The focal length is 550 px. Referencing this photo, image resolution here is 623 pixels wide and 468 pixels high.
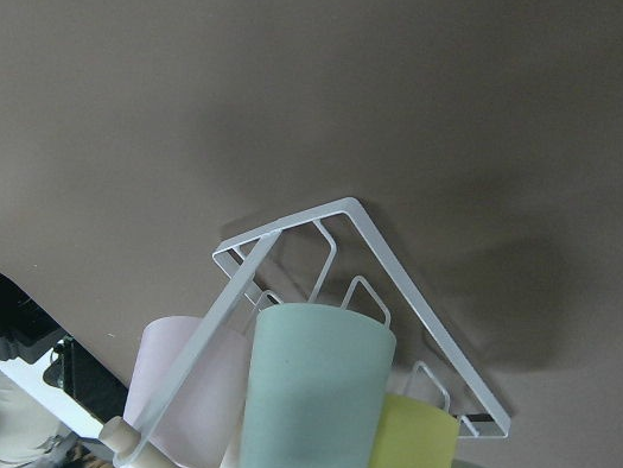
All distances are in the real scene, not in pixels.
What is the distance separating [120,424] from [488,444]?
0.31 meters

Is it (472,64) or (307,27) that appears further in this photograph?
(307,27)

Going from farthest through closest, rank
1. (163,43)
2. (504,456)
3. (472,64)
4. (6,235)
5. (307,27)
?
(6,235)
(504,456)
(163,43)
(307,27)
(472,64)

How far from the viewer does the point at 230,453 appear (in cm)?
32.9

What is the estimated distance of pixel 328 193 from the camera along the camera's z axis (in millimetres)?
336

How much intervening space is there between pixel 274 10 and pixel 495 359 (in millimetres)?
259

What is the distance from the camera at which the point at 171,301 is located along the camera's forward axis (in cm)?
49.7

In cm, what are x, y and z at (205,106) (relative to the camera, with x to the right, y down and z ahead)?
(-6.3, -7.6, 33.3)

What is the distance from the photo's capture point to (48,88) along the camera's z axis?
38.0 cm

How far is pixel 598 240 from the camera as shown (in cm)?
28.1

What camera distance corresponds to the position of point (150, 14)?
30.7 cm

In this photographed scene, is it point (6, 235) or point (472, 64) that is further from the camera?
point (6, 235)

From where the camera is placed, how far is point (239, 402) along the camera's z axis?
1.076 feet

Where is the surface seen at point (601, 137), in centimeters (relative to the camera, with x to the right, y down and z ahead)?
(13.0, -4.4, 24.8)

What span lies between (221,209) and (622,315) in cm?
25.9

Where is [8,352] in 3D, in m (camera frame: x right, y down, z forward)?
(-0.360, 0.141, 0.658)

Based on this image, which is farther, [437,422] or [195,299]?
[195,299]

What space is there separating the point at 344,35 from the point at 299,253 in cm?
16.0

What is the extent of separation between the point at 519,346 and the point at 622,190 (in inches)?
5.25

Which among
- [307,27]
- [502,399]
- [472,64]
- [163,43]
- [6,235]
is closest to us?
[472,64]

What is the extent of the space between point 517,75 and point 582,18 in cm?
3.4

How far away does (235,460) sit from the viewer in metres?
0.33

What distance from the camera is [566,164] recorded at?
262 mm
